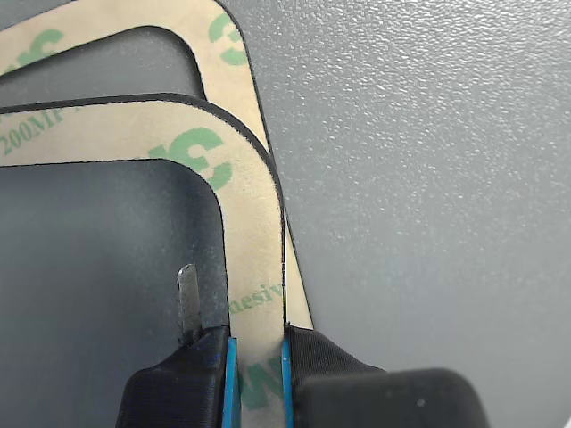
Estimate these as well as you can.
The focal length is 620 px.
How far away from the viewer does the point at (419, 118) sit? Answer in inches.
Approximately 5.5 inches.
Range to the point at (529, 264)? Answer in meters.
Roughly 0.156 meters.
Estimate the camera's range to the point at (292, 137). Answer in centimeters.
14.0 centimeters or so.
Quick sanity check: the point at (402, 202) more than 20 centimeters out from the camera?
no
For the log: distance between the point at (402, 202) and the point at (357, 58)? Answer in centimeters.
Roughly 3.8 centimeters in a straight line.
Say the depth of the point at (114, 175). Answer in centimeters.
It's about 14.3 centimeters away.
